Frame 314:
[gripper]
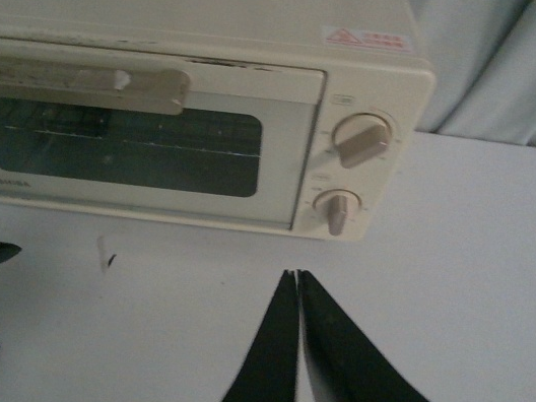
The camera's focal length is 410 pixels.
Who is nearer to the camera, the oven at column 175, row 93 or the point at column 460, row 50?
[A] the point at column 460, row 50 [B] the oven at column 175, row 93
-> [B] the oven at column 175, row 93
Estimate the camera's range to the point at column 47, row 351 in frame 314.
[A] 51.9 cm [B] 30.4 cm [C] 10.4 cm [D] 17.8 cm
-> [B] 30.4 cm
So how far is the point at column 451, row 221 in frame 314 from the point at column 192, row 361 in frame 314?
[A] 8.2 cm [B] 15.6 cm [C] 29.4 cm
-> [C] 29.4 cm
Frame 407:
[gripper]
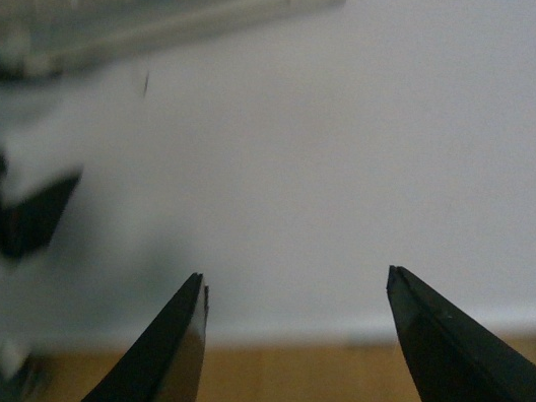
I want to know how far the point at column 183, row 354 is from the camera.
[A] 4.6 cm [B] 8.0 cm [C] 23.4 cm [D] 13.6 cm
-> [B] 8.0 cm
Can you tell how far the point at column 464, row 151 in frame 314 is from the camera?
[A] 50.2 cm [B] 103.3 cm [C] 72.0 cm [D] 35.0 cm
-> [A] 50.2 cm
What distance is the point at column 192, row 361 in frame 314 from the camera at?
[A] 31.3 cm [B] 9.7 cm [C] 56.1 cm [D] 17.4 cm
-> [A] 31.3 cm
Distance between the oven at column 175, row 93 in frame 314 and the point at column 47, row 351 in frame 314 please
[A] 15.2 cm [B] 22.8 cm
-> [B] 22.8 cm
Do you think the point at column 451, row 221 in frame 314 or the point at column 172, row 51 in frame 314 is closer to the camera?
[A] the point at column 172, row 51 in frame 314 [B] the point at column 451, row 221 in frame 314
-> [A] the point at column 172, row 51 in frame 314
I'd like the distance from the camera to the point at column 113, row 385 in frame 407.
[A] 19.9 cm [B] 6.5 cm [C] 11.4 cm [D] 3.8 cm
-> [B] 6.5 cm
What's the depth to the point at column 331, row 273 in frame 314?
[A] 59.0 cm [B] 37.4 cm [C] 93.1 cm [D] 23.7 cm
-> [B] 37.4 cm
